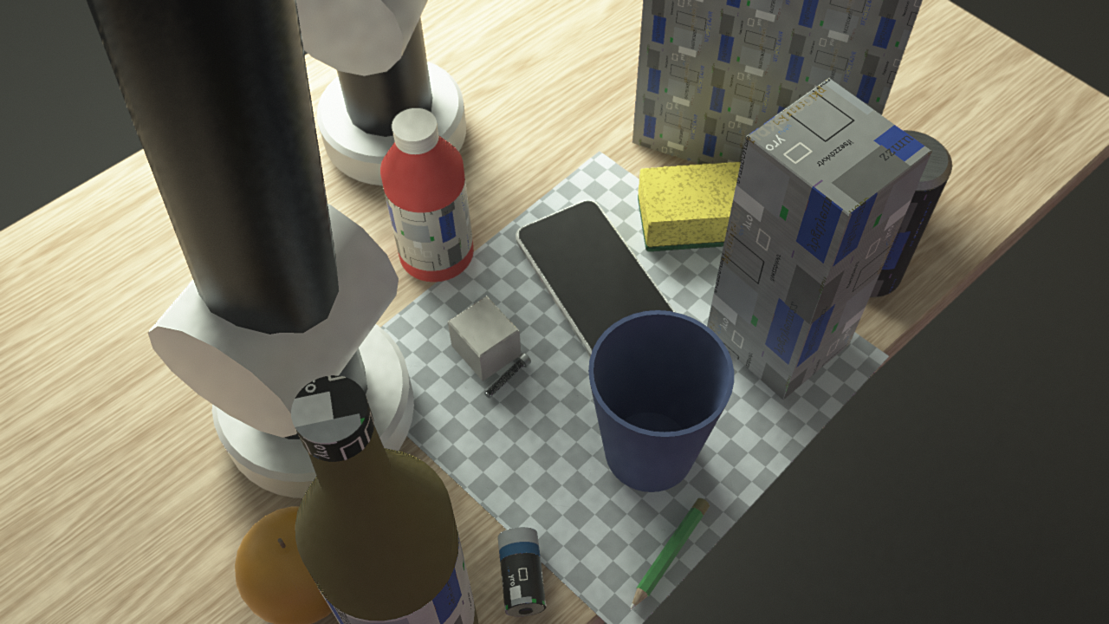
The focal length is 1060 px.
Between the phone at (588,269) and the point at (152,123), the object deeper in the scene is the phone at (588,269).
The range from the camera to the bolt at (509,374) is 76.2 cm.
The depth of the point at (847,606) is 138.1 cm.
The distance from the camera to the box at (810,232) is 61.5 cm.
